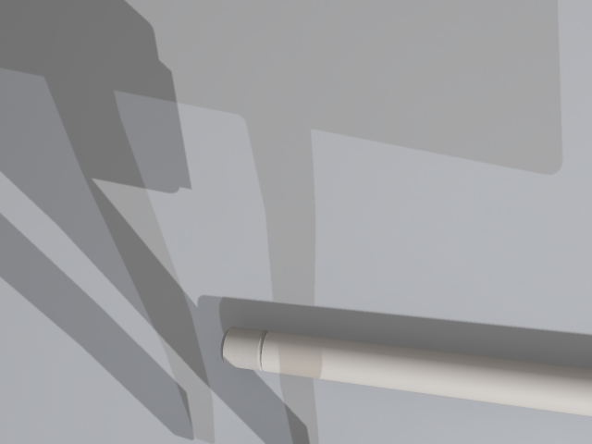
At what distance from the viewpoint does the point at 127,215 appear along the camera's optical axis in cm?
13.9

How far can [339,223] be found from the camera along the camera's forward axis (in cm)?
12.4

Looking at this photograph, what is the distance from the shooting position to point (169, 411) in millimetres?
136

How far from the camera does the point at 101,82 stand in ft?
0.460

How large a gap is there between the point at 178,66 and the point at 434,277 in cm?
7.9

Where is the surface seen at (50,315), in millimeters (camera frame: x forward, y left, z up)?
(145, 65, -25)

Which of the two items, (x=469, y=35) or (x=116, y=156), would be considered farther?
(x=116, y=156)

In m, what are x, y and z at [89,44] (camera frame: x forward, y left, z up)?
(0.141, 0.053, 0.046)

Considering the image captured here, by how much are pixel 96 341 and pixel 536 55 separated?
0.123 m

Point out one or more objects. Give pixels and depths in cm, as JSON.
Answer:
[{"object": "pen", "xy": [413, 369], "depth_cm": 11.2}]

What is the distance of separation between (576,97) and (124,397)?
126 mm

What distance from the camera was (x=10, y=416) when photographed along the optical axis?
149 millimetres

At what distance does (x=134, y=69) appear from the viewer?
13.8cm

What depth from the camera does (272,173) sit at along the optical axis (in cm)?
12.8

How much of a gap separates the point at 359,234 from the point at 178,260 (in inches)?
1.78

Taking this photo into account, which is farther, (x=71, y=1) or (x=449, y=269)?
(x=71, y=1)

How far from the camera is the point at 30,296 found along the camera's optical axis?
146 millimetres
